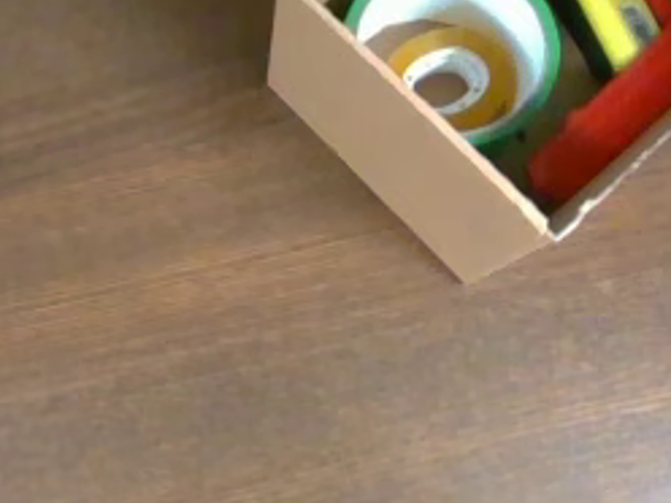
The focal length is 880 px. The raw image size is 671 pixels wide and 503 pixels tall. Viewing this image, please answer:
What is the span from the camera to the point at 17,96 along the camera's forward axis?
0.41 m

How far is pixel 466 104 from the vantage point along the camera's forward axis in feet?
1.39

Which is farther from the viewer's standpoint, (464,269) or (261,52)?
(261,52)

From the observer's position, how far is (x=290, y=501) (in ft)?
1.27

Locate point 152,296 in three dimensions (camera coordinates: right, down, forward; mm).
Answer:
(-85, 21, 400)

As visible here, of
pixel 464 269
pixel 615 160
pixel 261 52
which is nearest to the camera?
pixel 615 160

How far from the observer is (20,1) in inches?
16.72

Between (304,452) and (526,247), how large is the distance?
13.4cm

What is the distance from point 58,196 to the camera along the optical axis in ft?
1.33

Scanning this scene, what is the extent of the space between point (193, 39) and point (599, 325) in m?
0.23

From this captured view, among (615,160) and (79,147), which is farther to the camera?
(79,147)

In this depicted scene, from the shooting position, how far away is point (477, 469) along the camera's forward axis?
401mm

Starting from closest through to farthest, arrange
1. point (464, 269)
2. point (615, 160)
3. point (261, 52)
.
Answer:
point (615, 160) → point (464, 269) → point (261, 52)

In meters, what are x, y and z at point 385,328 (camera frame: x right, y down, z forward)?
(0.021, 0.035, 0.410)

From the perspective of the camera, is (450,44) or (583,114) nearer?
(583,114)

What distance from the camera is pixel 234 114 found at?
0.42 m

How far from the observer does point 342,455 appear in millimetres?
395

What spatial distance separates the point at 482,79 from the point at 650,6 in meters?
0.08

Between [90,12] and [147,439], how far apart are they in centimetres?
21.2

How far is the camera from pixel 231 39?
433mm

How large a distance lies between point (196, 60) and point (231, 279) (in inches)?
4.35

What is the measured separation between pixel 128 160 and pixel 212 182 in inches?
1.64

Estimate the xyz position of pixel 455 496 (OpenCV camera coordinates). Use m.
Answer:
(0.051, 0.108, 0.397)
